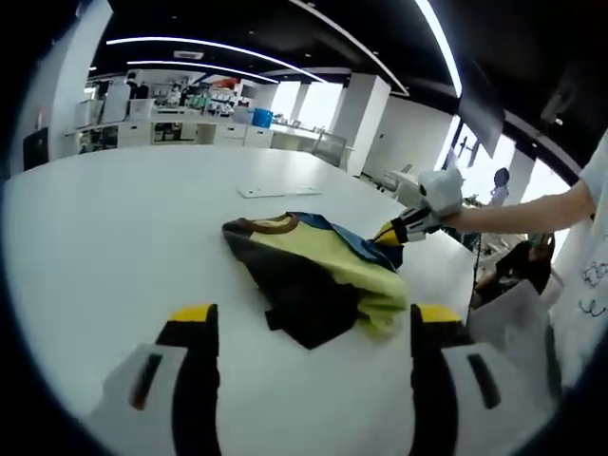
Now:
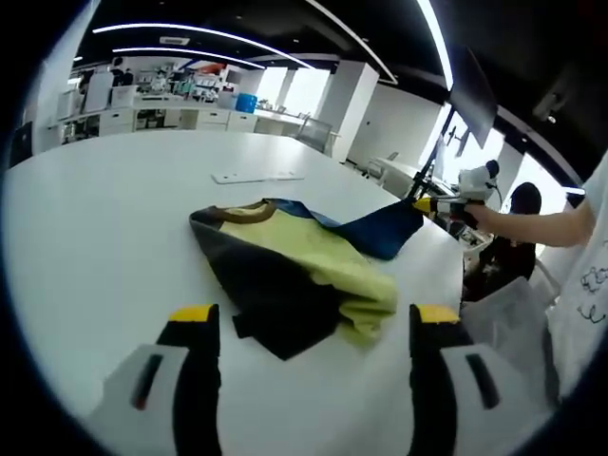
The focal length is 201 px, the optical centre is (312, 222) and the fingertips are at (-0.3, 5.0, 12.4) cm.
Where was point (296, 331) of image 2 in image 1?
[320, 325]
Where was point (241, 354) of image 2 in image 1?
[270, 346]
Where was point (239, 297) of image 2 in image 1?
[271, 295]
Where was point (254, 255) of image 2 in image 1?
[283, 259]
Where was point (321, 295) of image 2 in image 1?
[342, 293]
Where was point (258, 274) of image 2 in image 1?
[288, 275]
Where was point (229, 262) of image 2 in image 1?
[262, 265]
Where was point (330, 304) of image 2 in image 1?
[349, 301]
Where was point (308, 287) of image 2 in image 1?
[330, 286]
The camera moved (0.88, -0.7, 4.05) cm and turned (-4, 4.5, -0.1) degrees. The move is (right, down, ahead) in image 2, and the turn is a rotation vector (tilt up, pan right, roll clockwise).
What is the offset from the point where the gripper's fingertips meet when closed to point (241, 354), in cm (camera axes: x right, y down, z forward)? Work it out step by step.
In image 1: (270, 346)
Lens distortion: too large to triangulate
Depth ≈ 16.1 cm
Right of the camera ≈ -7.1 cm
Down from the camera ≈ 13.3 cm
Offset = (right, down, depth) − fingertips = (-7.1, 13.3, 16.1) − (-0.3, 5.0, 12.4) = (-6.8, 8.3, 3.7) cm
Between the fingers? no
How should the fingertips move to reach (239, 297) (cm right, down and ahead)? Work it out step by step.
In image 1: (271, 295)
Lens distortion: too large to triangulate
Depth ≈ 19.3 cm
Right of the camera ≈ -7.7 cm
Down from the camera ≈ 8.0 cm
Offset = (right, down, depth) − fingertips = (-7.7, 8.0, 19.3) − (-0.3, 5.0, 12.4) = (-7.4, 3.0, 6.9) cm
Between the fingers? no
